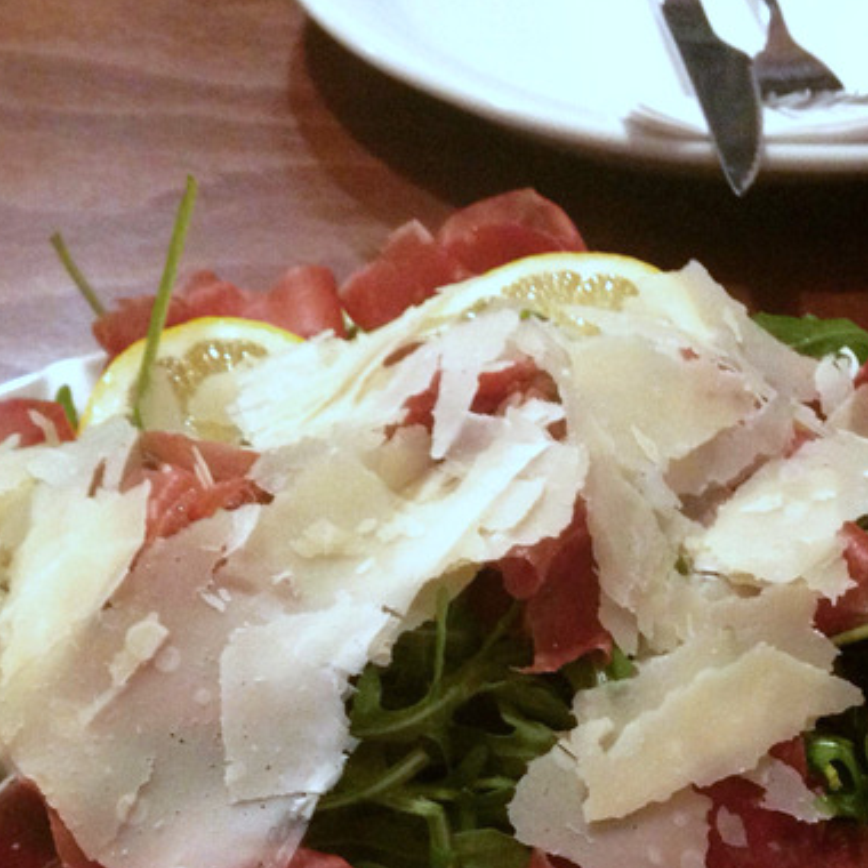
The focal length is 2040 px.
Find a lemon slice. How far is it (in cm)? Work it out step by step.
Pixel: (547, 288)
Edges: (403, 316), (665, 275)
Size in the image = sqrt((665 - 403)**2 + (316 - 275)**2) = 265 px
Physical size ~ 5.4 cm
Depth = focal length * physical size / size in the image = 2040 * 5.4 / 265 = 41.6 cm
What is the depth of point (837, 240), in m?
0.539
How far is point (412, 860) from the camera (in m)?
0.350
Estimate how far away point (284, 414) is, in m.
0.382
